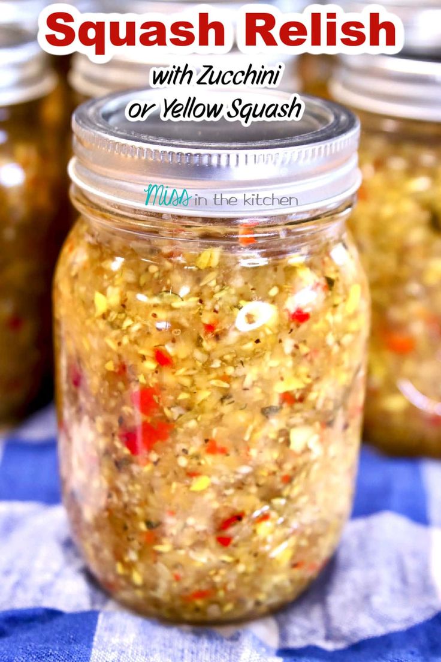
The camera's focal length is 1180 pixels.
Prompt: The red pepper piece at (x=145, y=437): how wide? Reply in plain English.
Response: It measures about 0.7 centimeters.

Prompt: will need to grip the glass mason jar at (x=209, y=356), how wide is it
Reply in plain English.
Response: Probably around 7.8 centimeters.

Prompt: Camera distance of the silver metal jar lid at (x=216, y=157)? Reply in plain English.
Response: Looks like 28.3 centimeters.

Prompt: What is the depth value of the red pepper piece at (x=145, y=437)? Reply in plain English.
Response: I'd estimate 30.2 centimeters.

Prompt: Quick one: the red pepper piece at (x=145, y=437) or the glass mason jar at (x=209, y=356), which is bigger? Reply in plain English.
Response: It's the glass mason jar.

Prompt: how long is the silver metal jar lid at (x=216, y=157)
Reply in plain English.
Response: 7.0 centimeters, roughly.

